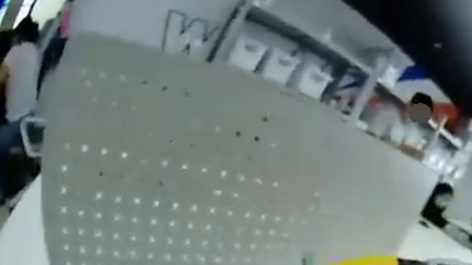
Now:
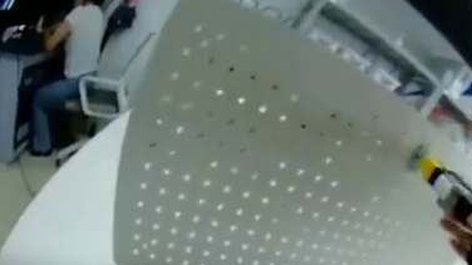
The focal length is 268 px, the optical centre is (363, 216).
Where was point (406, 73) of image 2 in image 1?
[338, 66]
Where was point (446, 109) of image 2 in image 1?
[382, 96]
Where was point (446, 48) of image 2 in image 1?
[377, 35]
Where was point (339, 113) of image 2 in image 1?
[224, 124]
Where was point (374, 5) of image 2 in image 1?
[302, 3]
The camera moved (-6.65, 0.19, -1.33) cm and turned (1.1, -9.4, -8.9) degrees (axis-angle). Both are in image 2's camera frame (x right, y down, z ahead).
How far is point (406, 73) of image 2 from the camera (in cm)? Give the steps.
Same point in image 1: (338, 66)
Lens distortion: too large to triangulate
Estimated depth ≈ 281.3 cm
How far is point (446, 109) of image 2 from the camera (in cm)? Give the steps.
Same point in image 1: (382, 96)
Lens distortion: too large to triangulate
Estimated depth ≈ 290.6 cm
